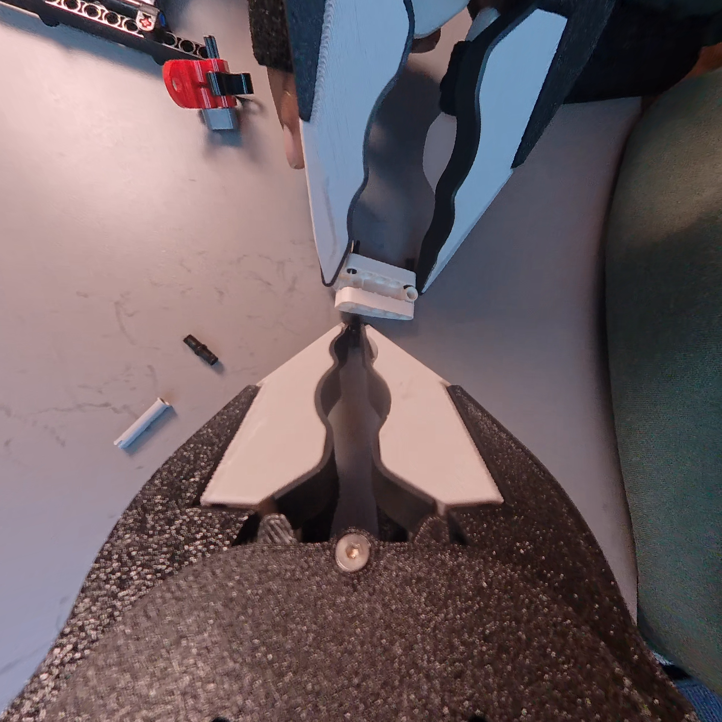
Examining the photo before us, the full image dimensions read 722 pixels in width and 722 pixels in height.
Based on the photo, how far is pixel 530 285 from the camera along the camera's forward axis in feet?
0.598

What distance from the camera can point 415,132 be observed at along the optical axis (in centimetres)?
17.9

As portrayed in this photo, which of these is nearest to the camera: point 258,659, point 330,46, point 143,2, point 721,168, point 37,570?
point 258,659

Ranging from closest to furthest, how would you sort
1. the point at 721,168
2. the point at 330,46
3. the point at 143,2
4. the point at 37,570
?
the point at 330,46 → the point at 37,570 → the point at 143,2 → the point at 721,168

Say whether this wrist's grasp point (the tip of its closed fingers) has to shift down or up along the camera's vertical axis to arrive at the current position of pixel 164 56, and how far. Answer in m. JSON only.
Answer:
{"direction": "up", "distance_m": 0.133}

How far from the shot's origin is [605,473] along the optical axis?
0.176 meters

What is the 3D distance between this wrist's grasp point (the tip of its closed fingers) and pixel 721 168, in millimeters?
208

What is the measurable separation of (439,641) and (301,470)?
39 mm

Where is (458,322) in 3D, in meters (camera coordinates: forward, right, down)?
(0.169, 0.054, -0.022)

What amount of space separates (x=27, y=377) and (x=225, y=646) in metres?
0.147

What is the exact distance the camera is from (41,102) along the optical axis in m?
0.138

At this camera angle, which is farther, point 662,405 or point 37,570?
point 662,405

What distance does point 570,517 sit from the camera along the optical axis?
6.2 cm

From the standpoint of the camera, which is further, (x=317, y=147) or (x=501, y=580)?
(x=317, y=147)

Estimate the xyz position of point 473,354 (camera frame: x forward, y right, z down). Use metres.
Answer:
(0.168, 0.063, -0.004)

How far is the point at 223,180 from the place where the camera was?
0.497ft

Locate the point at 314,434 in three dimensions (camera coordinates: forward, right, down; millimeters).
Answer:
(79, -12, 19)

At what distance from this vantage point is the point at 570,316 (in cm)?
18.5

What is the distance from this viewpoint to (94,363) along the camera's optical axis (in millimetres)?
129

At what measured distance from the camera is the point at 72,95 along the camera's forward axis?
14.1cm

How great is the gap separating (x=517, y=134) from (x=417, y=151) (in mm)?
80

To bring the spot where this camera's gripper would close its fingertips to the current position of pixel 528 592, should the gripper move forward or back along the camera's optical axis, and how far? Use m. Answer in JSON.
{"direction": "back", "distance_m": 0.105}

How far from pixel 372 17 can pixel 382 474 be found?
124 mm

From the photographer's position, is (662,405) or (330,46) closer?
(330,46)

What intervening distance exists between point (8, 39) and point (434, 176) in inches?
8.09

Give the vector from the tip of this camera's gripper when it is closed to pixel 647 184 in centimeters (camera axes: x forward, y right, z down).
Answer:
(3.0, 17.3, -9.2)

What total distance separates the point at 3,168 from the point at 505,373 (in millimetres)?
257
